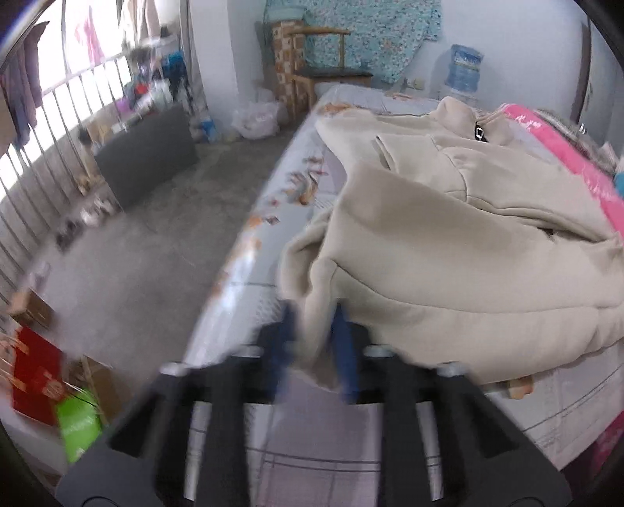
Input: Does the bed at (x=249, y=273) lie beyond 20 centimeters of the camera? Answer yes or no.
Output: no
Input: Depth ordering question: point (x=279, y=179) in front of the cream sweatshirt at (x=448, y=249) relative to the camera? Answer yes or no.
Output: no
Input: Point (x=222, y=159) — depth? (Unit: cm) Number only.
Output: 122.9
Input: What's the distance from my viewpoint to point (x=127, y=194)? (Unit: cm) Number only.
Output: 96.1
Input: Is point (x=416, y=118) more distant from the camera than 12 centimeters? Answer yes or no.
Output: yes
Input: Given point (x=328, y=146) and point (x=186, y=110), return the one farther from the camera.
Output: point (x=186, y=110)
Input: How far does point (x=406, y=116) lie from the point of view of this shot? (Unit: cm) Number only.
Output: 30.1
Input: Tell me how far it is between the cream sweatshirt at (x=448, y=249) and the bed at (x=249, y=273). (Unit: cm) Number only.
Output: 13.4
